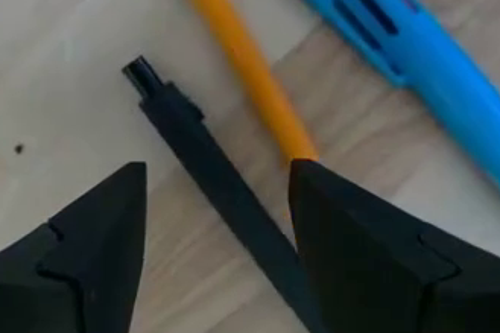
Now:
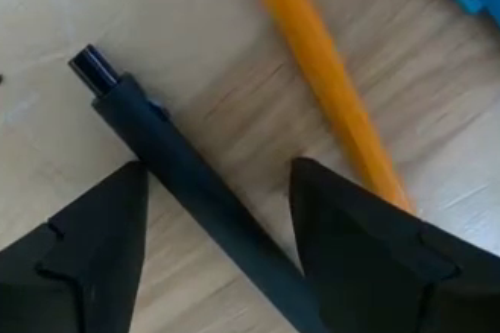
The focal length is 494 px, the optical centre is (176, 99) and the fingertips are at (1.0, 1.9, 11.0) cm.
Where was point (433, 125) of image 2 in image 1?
[381, 177]
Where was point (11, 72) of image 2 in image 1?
[30, 142]
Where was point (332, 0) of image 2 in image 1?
[289, 80]
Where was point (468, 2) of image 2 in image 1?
[395, 77]
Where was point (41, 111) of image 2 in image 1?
[54, 174]
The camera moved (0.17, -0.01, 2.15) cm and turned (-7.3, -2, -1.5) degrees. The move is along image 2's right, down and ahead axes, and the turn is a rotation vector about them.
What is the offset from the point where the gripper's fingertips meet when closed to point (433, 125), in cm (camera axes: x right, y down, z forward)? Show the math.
In image 1: (381, 177)
Lens distortion: small
With the camera's turn undone = (381, 177) rotated by (7.3, 2, 1.5) degrees = (397, 120)
Disparity in x = 397 - 433 = -36 px
Pixels from centre = 397 - 176 = 221 px
Depth = (focal length × move right - pixels from centre × move ahead) / disparity = (494 × 0.17 - 221 × 2.15) / (-36) = (83.98 - 475.15) / (-36) = -391.17 / (-36) = 10.9 cm
Right of the camera = (x - centre x) × depth / focal length = (433 - 176) × 10.9 / 494 = 5.7 cm
Down from the camera = (y - centre y) × depth / focal length = (125 - 99) × 10.9 / 494 = 0.6 cm
Offset = (right, down, depth) - fingertips = (5.7, 0.6, 10.9) - (1.0, 1.9, 11.0) = (4.7, -1.3, -0.1) cm
Between the fingers? maybe
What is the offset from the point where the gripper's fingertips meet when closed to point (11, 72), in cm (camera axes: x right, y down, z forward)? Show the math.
In image 1: (30, 142)
Lens distortion: small
With the camera's turn undone = (30, 142) rotated by (7.3, 2, 1.5) degrees = (49, 75)
Disparity in x = 49 - 11 = 38 px
Pixels from centre = 49 - 176 = -127 px
Depth = (focal length × move right - pixels from centre × move ahead) / disparity = (494 × 0.17 - (-127) × 2.15) / 38 = (83.98 - (-273.05)) / 38 = 357.03 / 38 = 9.4 cm
Right of the camera = (x - centre x) × depth / focal length = (11 - 176) × 9.4 / 494 = -3.1 cm
Down from the camera = (y - centre y) × depth / focal length = (72 - 99) × 9.4 / 494 = -0.5 cm
Offset = (right, down, depth) - fingertips = (-3.1, -0.5, 9.4) - (1.0, 1.9, 11.0) = (-4.1, -2.4, -1.6) cm
Between the fingers? no
